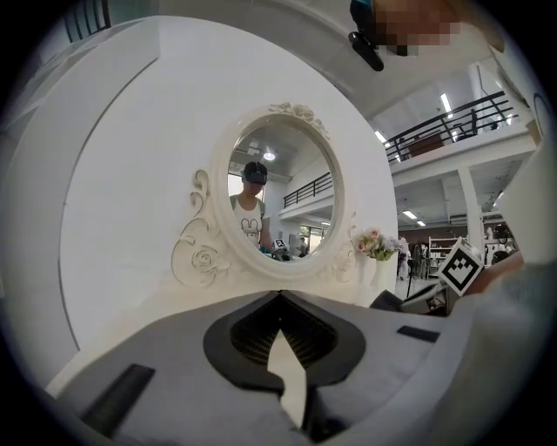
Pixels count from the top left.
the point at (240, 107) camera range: 37.9 centimeters
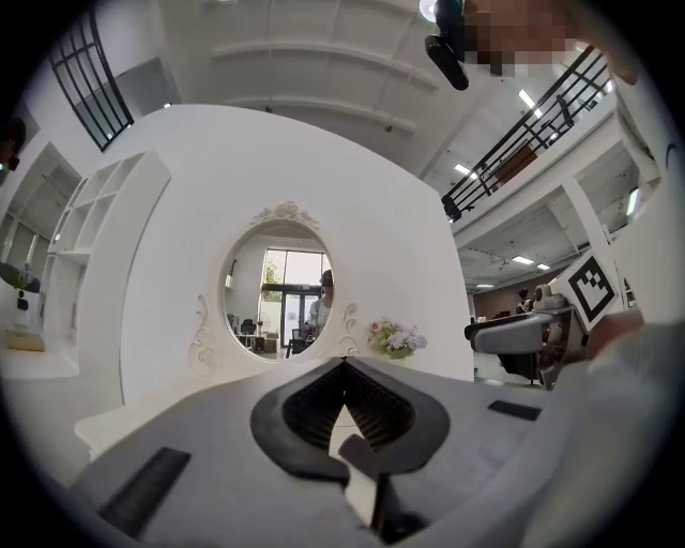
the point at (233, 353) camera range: 47.6 centimeters
